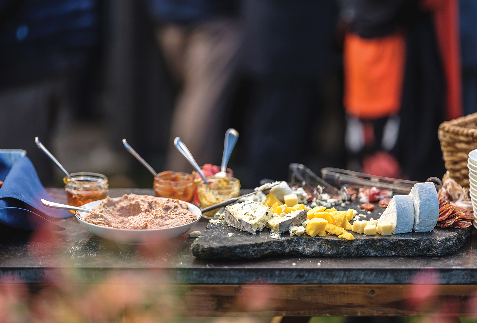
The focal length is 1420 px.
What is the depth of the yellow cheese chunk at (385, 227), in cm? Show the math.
Edges: (376, 228), (392, 228)
Physical size ~ 2.6 cm
Size in pixels = 392 - 376 = 16 px
Depth = focal length * physical size / size in pixels = 1420 * 2.6 / 16 = 230.8 cm
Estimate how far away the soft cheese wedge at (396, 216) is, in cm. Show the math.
Edges: (396, 195), (396, 233)
Physical size ~ 6.2 cm
Size in pixels = 233 - 195 = 38 px
Depth = focal length * physical size / size in pixels = 1420 * 6.2 / 38 = 231.7 cm
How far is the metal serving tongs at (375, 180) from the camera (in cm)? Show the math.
Edges: (321, 175), (410, 190)
Physical size ~ 16.5 cm
Size in pixels = sqrt((410 - 321)**2 + (190 - 175)**2) = 90 px
Depth = focal length * physical size / size in pixels = 1420 * 16.5 / 90 = 260.3 cm
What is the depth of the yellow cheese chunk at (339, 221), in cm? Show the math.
Edges: (344, 210), (344, 229)
Physical size ~ 3.0 cm
Size in pixels = 229 - 210 = 19 px
Depth = focal length * physical size / size in pixels = 1420 * 3.0 / 19 = 224.2 cm
